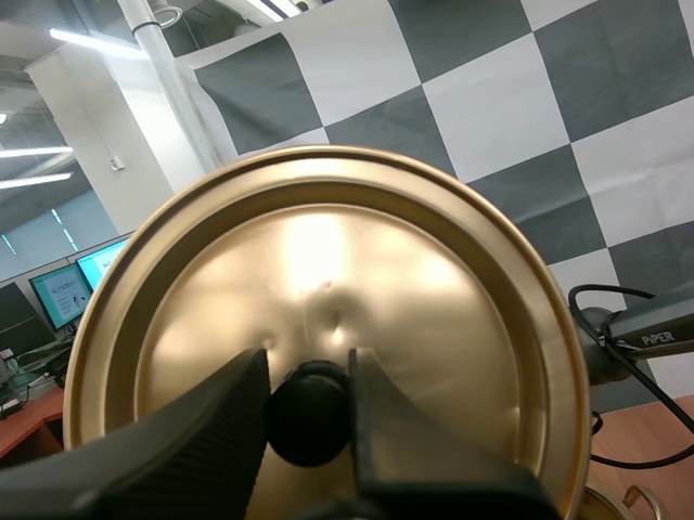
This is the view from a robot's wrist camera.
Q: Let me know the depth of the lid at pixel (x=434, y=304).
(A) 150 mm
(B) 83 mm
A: (A)
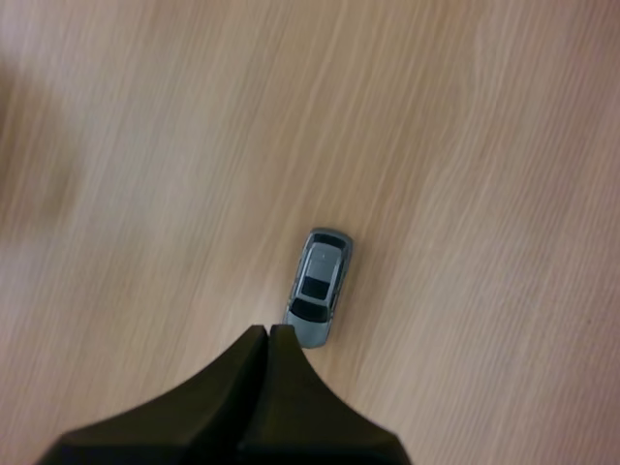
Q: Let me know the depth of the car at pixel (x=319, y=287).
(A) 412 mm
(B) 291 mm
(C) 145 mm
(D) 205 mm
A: (D)
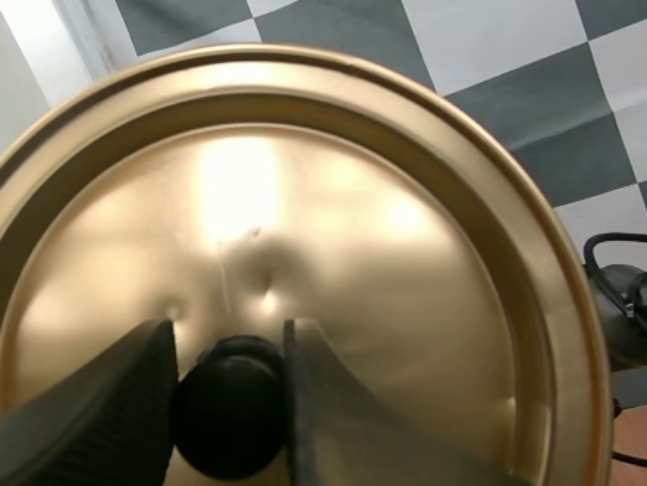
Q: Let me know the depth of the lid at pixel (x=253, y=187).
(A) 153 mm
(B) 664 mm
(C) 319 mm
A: (A)
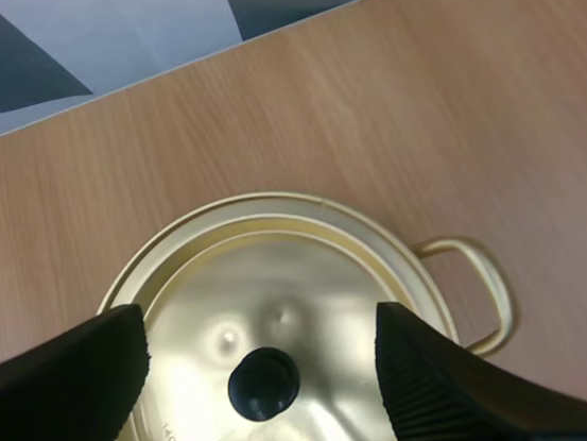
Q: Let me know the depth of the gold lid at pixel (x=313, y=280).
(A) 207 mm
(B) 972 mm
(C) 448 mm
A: (A)
